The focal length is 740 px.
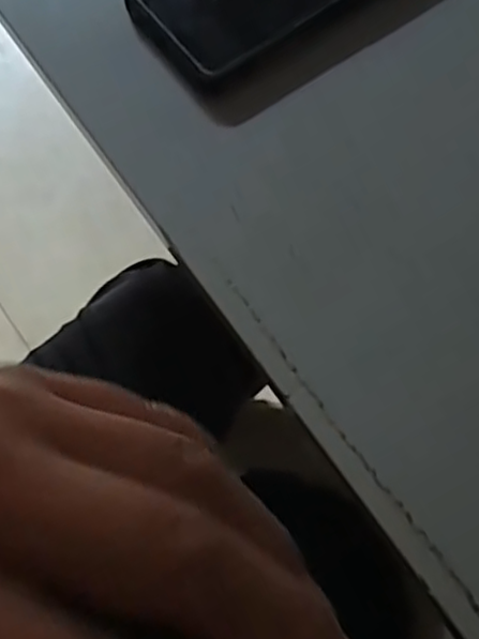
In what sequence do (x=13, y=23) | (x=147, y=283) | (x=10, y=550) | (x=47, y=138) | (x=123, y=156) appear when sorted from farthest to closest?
(x=47, y=138), (x=147, y=283), (x=13, y=23), (x=123, y=156), (x=10, y=550)

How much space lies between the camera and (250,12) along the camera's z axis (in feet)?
1.263

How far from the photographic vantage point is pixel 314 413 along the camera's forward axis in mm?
326

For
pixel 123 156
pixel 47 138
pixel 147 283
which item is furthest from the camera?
pixel 47 138

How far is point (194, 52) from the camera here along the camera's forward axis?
37.5 centimetres

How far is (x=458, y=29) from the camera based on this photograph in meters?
0.398

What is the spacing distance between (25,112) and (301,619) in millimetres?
997

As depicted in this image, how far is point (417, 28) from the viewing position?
0.396 metres

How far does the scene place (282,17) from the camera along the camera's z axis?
38.5 centimetres

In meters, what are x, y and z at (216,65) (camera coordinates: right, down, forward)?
(-0.012, -0.130, 0.375)

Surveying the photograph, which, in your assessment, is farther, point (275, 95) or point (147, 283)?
point (147, 283)

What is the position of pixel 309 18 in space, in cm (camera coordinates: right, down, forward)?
(3.7, -15.9, 38.5)

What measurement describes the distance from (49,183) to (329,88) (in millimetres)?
765

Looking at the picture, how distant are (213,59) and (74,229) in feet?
2.547

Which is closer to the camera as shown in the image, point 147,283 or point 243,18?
point 243,18

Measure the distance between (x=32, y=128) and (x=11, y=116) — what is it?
1.30 inches

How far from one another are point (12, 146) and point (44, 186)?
7.2 centimetres

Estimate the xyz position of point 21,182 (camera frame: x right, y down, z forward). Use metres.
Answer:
(-0.312, -0.197, 1.070)

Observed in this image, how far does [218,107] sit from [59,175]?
741 mm

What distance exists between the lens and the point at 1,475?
0.126 m

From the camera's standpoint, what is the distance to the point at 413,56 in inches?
15.45

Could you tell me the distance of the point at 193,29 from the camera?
37.7 cm

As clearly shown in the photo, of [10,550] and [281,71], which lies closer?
[10,550]
